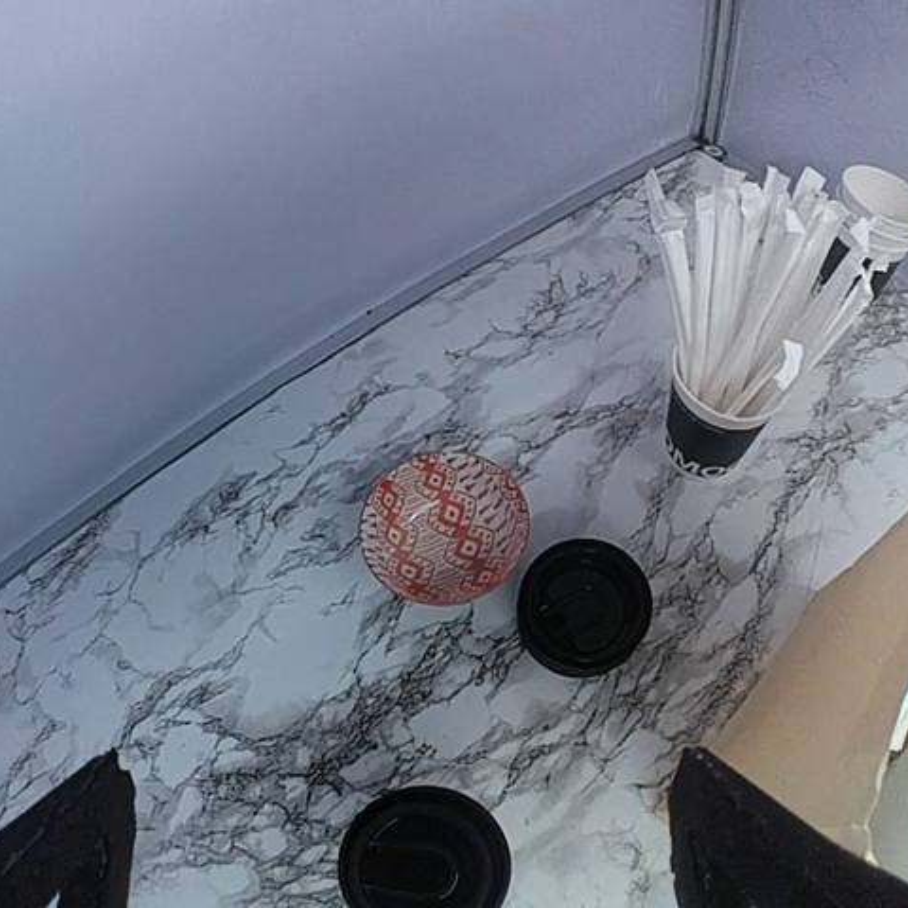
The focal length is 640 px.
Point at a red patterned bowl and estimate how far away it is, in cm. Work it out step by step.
Pixel: (447, 515)
Edge pixels: (360, 528), (528, 528)
Size in pixels = 528 - 360 = 168 px
Real size ≈ 11.8 cm
Distance = focal length · real size / size in pixels = 640 · 11.8 / 168 = 45.0 cm
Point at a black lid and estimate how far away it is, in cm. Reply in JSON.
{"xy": [426, 846], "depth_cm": 27.6}
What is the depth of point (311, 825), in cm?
39.7
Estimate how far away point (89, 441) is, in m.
0.55
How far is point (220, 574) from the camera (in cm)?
51.1
